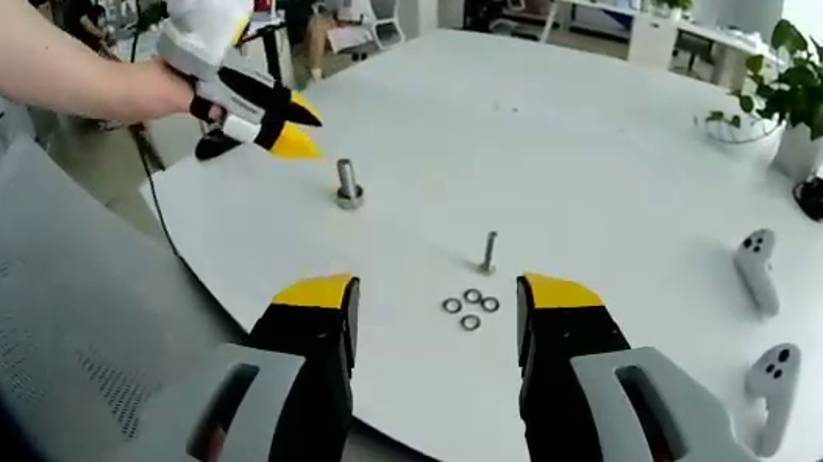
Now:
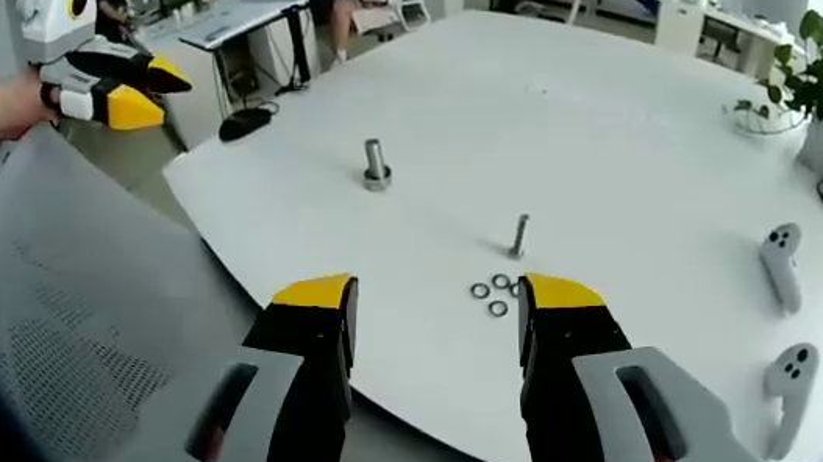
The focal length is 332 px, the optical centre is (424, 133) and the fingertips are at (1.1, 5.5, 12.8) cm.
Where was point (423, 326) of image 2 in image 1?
[399, 341]
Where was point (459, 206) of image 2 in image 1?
[431, 224]
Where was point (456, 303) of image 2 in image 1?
[430, 318]
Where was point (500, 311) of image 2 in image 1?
[472, 324]
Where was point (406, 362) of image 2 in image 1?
[384, 376]
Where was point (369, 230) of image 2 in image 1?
[342, 247]
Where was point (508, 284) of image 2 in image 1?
[479, 299]
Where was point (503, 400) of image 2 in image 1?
[481, 411]
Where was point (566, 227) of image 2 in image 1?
[536, 241]
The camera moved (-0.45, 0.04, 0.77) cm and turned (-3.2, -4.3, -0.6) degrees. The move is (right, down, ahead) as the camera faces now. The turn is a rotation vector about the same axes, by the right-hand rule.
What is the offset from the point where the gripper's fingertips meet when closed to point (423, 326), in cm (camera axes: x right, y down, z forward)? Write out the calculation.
Match in image 1: (399, 341)
Lens distortion: too large to triangulate
Estimated depth ≈ 25.6 cm
Right of the camera ≈ 0.0 cm
Down from the camera ≈ 17.1 cm
From the fingertips = (right, down, depth) − fingertips = (0.0, 17.1, 25.6) − (1.1, 5.5, 12.8) = (-1.1, 11.6, 12.8) cm
Would closing now pinch that exact spot? no
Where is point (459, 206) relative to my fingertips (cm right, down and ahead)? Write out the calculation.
Match in image 1: (431, 224)
Lens distortion: small
With the camera's turn undone = (431, 224) rotated by (3.2, 4.3, 0.6) degrees = (455, 205)
Parallax in x = 455 − 459 = -4 px, too small to triangulate
Estimated depth ≈ 38.1 cm
Right of the camera ≈ 4.2 cm
Down from the camera ≈ 8.6 cm
From the fingertips = (right, down, depth) − fingertips = (4.2, 8.6, 38.1) − (1.1, 5.5, 12.8) = (3.1, 3.1, 25.3) cm
Would closing now pinch that exact spot? no
